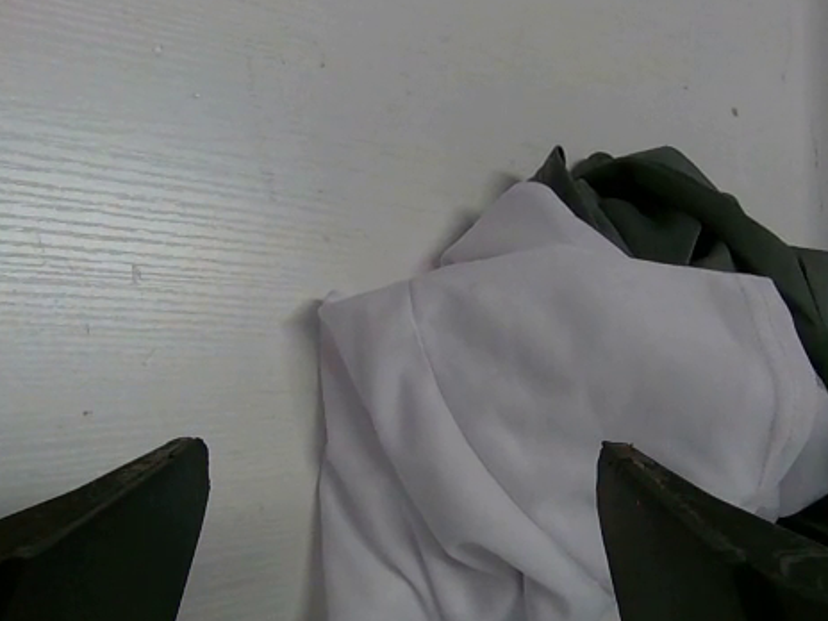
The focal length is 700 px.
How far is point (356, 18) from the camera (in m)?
0.30
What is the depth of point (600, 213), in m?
0.32
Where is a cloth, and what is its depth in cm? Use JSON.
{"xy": [479, 379], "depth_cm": 26.1}
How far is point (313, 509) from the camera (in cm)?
29.5
